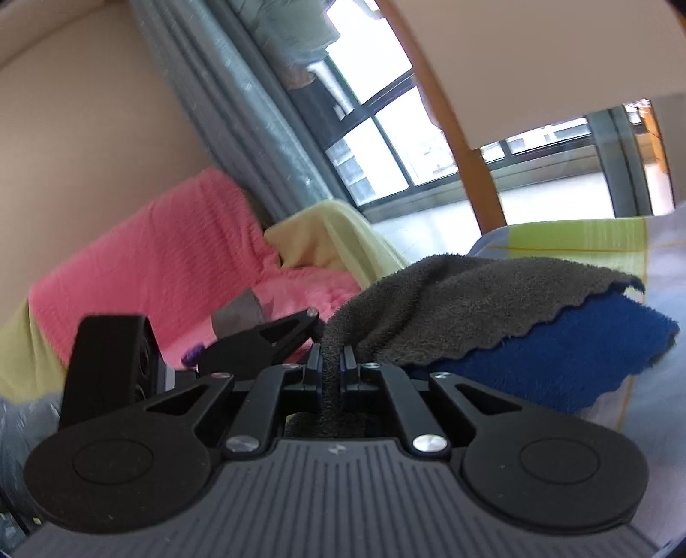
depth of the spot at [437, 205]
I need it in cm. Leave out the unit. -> 268.7
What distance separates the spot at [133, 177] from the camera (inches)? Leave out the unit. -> 39.1
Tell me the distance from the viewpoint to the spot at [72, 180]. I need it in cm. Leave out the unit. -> 88.4
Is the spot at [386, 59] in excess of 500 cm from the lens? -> No
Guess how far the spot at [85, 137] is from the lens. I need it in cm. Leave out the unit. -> 90.7
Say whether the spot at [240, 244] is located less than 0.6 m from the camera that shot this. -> No
